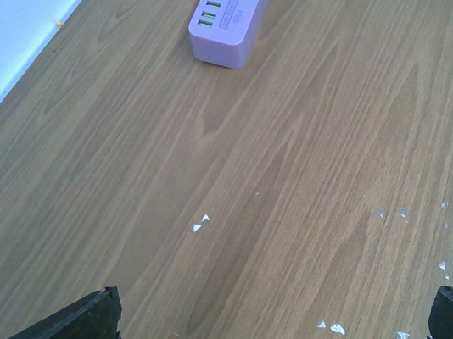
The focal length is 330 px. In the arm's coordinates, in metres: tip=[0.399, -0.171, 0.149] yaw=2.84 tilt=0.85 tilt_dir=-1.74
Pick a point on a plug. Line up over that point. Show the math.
Plug: at (225, 22)
Going straight down, the gripper lands at: (304, 321)
Error right in the image ≈ -0.053 m
Error up in the image ≈ 0.236 m
Image right, in the arm's axes = (cos(yaw), sin(yaw)) = (cos(2.84), sin(2.84)) = (-0.955, 0.297)
Image up, in the arm's axes = (-sin(yaw), cos(yaw)) = (-0.297, -0.955)
Move = error right × image right + error up × image up = -0.053 × (-0.955, 0.297) + 0.236 × (-0.297, -0.955) = (-0.019, -0.241) m
New position = tip + move = (0.399, -0.171) + (-0.019, -0.241) = (0.380, -0.412) m
Length of the move = √((-0.019)² + (-0.241)²) = 0.242 m
Lined up to begin with (within 0.02 m)? 0.242 ≥ 0.02, so no
